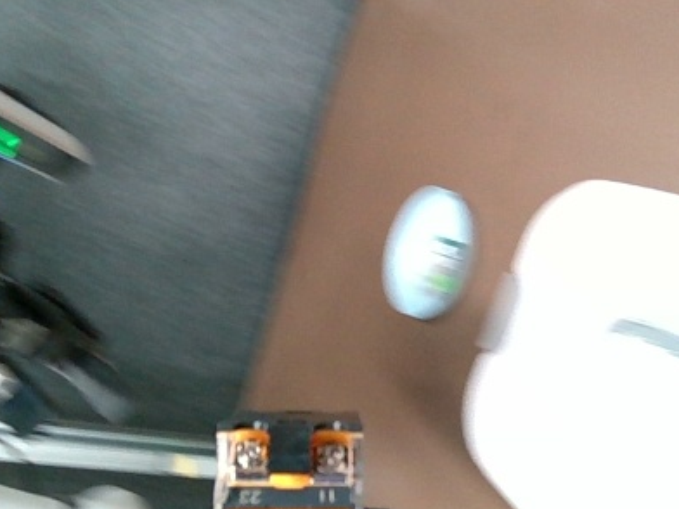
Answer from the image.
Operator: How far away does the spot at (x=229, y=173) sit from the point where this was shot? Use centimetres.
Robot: 153.0 cm
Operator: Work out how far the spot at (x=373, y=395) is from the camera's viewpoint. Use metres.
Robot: 1.037 m
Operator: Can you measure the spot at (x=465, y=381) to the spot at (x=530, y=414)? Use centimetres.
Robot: 35.0 cm
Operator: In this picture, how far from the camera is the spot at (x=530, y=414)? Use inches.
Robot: 18.7 in
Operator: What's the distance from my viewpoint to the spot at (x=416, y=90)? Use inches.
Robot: 44.6 in
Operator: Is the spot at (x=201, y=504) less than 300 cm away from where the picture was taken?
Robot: yes
